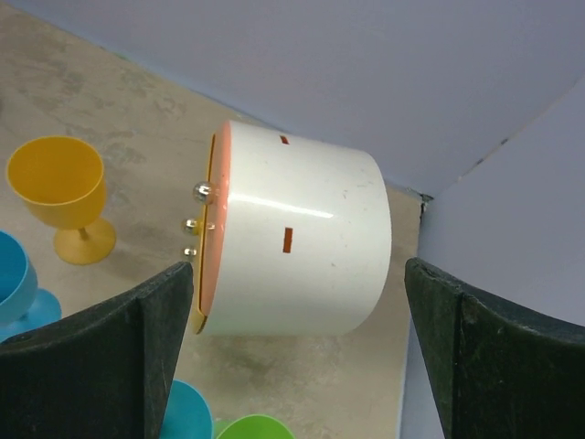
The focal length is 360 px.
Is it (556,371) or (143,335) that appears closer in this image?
(556,371)

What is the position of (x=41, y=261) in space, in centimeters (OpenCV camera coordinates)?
(-33.3, 4.8, 46.0)

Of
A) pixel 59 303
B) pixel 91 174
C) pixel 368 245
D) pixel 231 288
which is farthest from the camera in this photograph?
pixel 59 303

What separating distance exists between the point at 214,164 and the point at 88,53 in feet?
1.527

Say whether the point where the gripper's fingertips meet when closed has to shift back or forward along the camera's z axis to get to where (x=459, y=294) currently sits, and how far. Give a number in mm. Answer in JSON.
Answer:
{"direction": "back", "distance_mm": 50}

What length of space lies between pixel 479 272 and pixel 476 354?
519mm

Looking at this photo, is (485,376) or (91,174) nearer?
(485,376)

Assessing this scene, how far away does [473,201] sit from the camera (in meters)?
0.639

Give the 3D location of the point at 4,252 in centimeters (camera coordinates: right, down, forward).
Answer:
(-27.7, 2.7, 33.4)

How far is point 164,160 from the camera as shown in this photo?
1.933 feet

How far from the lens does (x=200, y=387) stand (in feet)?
1.489

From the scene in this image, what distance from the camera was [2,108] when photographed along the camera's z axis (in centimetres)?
53.8

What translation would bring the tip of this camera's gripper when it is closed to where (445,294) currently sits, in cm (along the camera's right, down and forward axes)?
(4.5, 0.5, -4.3)

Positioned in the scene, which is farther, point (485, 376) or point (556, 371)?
point (485, 376)

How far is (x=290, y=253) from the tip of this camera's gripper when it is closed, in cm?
16.7

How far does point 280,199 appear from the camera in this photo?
12.55 inches

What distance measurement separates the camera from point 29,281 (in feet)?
1.022

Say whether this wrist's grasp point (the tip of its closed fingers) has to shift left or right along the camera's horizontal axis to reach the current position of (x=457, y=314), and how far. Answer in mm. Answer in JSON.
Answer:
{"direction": "right", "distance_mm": 45}

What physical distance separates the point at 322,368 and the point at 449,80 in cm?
48.6

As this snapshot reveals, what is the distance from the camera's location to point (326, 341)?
537 millimetres

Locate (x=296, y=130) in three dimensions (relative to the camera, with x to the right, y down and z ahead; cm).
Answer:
(-0.4, -18.9, 72.5)

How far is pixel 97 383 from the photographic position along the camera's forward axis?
79 mm

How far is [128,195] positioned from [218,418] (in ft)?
1.118

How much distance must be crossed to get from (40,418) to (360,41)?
60.2 centimetres

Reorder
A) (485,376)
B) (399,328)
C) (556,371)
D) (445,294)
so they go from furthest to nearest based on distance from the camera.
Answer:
(399,328), (445,294), (485,376), (556,371)

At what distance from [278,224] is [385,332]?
35.2cm

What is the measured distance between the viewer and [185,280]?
138 mm
